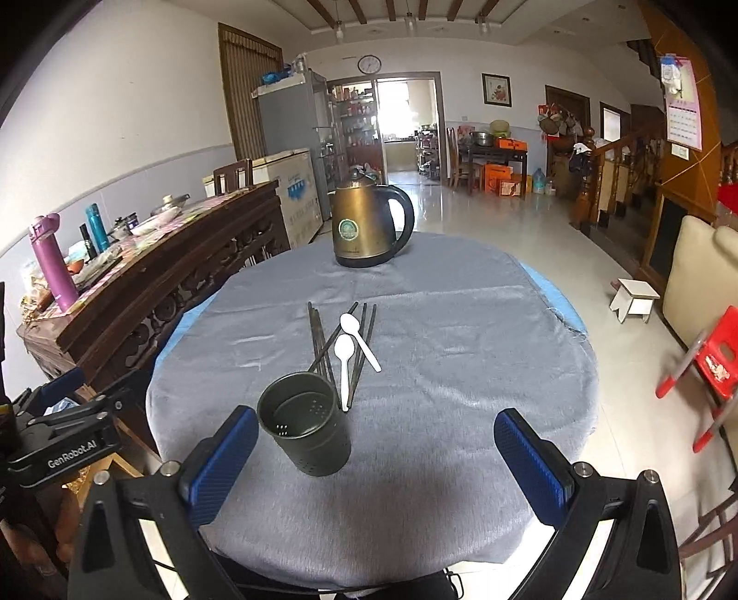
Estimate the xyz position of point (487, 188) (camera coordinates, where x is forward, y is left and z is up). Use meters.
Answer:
(3.673, -1.714, 2.063)

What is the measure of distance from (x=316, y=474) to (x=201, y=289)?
623 millimetres

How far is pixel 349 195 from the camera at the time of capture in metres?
0.597

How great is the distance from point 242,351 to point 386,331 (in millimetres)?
245

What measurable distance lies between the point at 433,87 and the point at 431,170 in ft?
5.087

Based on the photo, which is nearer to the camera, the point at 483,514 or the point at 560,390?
the point at 483,514

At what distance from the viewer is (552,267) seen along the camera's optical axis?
6.141 ft

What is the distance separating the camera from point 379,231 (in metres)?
0.635

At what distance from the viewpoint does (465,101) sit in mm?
3305

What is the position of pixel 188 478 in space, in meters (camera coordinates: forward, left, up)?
(0.062, 0.055, -0.045)

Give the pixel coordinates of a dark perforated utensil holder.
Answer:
[305,429]

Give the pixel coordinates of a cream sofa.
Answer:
[697, 282]

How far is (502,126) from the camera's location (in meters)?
3.278

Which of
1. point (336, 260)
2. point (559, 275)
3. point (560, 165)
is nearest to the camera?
point (336, 260)

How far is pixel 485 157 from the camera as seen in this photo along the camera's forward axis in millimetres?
3497

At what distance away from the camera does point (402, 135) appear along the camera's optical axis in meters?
4.060

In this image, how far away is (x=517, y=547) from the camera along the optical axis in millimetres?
201

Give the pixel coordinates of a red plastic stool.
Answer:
(705,364)

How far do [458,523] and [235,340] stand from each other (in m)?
0.440

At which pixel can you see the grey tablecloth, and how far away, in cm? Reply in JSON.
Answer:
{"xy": [461, 360], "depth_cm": 40.8}

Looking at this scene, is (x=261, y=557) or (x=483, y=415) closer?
(x=261, y=557)

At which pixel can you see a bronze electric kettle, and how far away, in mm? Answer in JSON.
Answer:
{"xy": [369, 226], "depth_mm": 623}
